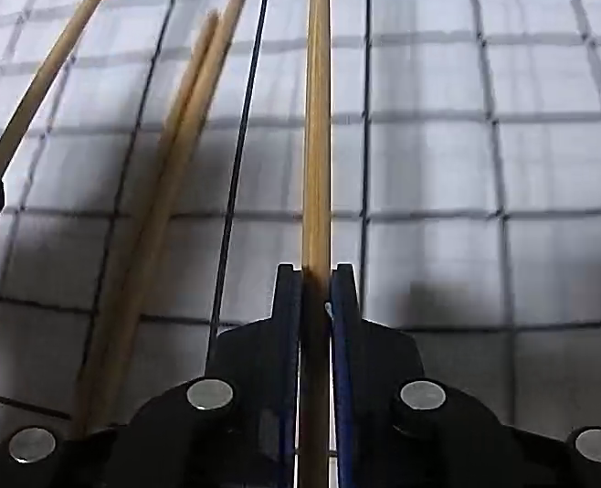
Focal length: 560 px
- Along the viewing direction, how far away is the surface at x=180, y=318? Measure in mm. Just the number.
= 185
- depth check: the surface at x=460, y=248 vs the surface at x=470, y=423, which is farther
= surface at x=460, y=248
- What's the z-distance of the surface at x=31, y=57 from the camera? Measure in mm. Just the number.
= 250
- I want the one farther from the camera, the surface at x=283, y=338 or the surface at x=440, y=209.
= surface at x=440, y=209
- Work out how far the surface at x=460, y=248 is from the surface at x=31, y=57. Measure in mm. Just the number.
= 223
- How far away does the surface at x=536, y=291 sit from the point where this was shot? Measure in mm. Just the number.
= 167
